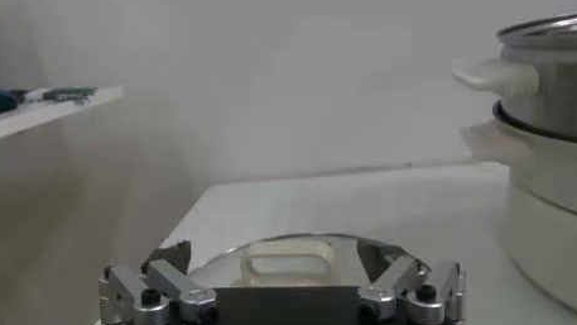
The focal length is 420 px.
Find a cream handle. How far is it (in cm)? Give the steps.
Location: (498, 76)
Edge pixels: (457, 70), (538, 85)
Apparent span = sqrt((538 - 457)^2 + (85 - 70)^2) = 82 px
Real span ≈ 6.7 cm
Depth = focal length * real span / apparent span = 420 * 6.7 / 82 = 34.3 cm
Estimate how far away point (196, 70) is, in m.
0.726
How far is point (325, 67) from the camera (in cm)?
67.8
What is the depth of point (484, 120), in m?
0.649
